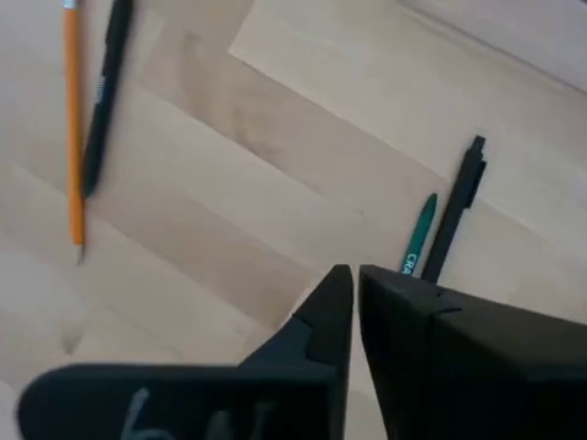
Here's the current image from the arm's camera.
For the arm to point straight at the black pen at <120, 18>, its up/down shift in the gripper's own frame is three inches up.
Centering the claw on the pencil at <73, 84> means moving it seven inches to the left and two inches up.
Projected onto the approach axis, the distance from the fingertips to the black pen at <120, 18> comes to eight inches.
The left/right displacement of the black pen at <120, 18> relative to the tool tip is six inches to the left.
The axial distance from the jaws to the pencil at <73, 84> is seven inches.
